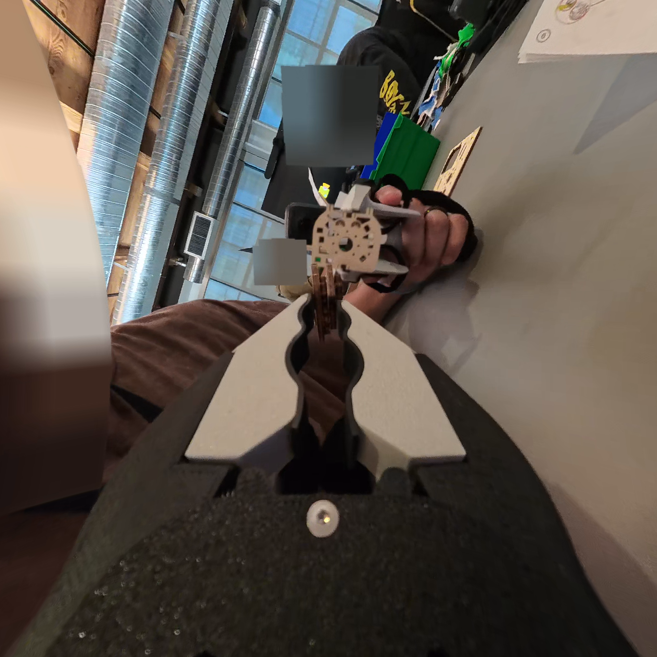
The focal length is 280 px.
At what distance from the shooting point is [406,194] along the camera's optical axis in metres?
0.241

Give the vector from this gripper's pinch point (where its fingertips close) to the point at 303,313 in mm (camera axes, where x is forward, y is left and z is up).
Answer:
(-34, 10, -9)

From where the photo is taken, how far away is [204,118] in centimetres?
368.4

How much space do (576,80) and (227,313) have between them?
0.435m

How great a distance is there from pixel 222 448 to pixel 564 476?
0.152 metres

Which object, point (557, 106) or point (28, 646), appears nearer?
point (28, 646)

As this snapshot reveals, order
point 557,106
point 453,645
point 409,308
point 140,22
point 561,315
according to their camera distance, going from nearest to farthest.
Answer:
point 453,645 < point 561,315 < point 557,106 < point 409,308 < point 140,22

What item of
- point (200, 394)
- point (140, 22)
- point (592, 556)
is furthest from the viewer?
point (140, 22)

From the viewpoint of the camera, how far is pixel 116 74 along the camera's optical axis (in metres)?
2.186

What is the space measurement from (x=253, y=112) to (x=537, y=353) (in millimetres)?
5462

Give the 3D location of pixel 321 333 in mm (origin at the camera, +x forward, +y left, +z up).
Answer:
(153, 4, -3)

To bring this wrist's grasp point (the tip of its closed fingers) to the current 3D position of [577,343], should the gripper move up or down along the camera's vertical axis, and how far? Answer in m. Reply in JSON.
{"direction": "down", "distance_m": 0.023}

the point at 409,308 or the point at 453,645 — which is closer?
the point at 453,645

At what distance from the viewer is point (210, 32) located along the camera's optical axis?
2823 millimetres

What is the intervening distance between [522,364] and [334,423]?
0.224 metres

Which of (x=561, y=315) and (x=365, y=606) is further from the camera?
(x=561, y=315)

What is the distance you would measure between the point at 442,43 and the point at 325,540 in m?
1.603

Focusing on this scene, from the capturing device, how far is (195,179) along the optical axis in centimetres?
438.5

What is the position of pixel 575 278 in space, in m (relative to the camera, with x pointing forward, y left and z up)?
(0.159, -0.142, 0.029)

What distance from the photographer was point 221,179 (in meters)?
4.314

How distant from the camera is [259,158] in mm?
4764

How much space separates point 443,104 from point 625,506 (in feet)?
2.623

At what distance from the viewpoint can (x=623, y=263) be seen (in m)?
0.136

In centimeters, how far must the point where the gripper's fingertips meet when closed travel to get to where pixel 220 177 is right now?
503.3

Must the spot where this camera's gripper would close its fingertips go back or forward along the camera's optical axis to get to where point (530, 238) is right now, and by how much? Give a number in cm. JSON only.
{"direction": "forward", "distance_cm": 5.4}

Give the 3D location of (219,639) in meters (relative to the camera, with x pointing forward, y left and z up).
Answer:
(0.038, 0.015, -0.042)

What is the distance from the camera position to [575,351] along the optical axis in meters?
0.143
